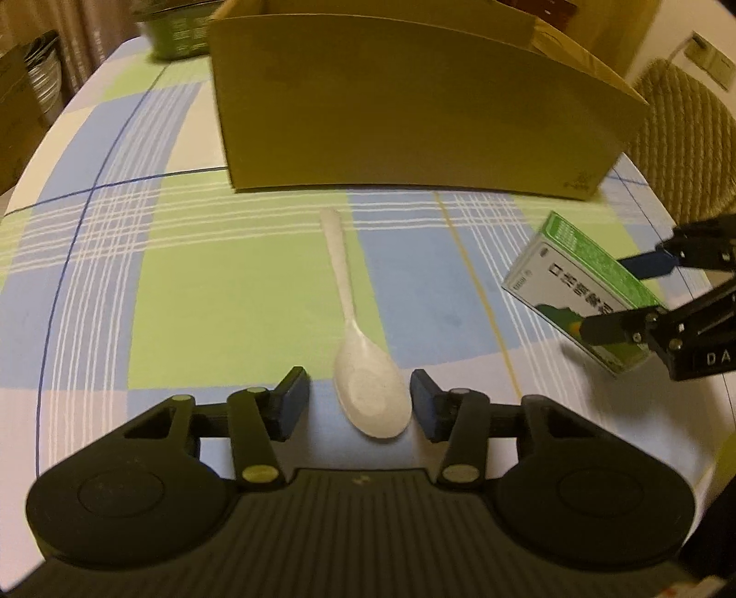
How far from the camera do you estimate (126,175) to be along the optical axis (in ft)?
0.746

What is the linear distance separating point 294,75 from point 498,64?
0.392 ft

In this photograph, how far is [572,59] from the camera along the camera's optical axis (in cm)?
25.0

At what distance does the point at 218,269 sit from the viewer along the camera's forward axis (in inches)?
7.74

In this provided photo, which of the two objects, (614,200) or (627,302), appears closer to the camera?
(627,302)

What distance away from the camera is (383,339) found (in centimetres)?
18.8

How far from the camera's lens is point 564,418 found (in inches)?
3.09

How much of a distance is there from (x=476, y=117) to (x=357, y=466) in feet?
0.719

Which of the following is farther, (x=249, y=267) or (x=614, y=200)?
(x=614, y=200)

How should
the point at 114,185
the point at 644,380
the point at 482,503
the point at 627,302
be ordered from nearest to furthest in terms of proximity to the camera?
the point at 482,503 → the point at 627,302 → the point at 644,380 → the point at 114,185

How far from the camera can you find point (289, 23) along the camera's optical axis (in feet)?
0.426

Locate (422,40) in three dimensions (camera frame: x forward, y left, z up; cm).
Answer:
(14.6, -3.3, 13.6)

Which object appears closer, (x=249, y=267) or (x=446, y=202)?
(x=249, y=267)

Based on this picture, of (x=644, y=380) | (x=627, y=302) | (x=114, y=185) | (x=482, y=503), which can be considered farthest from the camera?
(x=114, y=185)

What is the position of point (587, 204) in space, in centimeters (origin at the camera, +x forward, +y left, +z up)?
(28.9, -23.2, 9.2)

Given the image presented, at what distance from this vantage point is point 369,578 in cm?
3.6

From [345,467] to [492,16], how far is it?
1.495ft

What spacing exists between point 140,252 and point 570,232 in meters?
0.273

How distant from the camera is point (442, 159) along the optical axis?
23.0 centimetres

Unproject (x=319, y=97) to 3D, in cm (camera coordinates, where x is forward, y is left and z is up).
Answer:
(17.5, 2.4, 11.3)

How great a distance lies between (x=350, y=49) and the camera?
0.149 meters

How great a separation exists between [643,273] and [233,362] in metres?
0.261

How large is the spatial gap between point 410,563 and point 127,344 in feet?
0.617
